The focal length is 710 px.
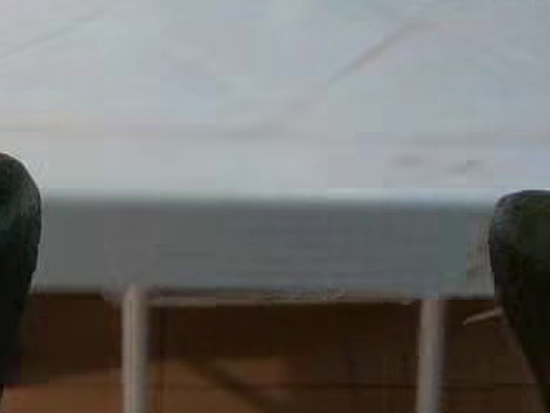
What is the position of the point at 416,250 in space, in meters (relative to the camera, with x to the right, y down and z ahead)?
(0.043, 0.013, 0.224)

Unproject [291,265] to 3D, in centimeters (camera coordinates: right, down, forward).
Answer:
(0.5, 1.8, 22.4)

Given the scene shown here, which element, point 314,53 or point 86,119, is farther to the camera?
point 314,53

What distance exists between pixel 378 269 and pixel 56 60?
0.465 feet

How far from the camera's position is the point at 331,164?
0.219 meters

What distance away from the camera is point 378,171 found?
0.217 meters

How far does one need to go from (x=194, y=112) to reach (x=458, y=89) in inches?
3.87

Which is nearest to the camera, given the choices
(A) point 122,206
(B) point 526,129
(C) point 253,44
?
(A) point 122,206

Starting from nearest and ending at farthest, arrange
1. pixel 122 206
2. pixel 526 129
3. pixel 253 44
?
pixel 122 206
pixel 526 129
pixel 253 44

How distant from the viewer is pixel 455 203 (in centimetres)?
21.4

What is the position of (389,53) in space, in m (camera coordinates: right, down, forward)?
(0.045, -0.062, 0.284)

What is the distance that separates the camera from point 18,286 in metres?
0.091

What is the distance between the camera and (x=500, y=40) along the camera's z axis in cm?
29.8

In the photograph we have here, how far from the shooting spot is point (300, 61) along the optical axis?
27.4cm

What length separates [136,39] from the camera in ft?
0.922

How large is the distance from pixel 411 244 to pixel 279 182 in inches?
1.83

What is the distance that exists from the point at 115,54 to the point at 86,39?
0.019 m

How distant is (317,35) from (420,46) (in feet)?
0.137

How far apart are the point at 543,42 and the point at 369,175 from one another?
13.1 centimetres

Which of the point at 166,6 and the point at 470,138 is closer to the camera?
the point at 470,138

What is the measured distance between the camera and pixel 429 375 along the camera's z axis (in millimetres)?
810

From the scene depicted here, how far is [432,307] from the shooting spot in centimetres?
79.3

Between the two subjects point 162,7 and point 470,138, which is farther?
point 162,7
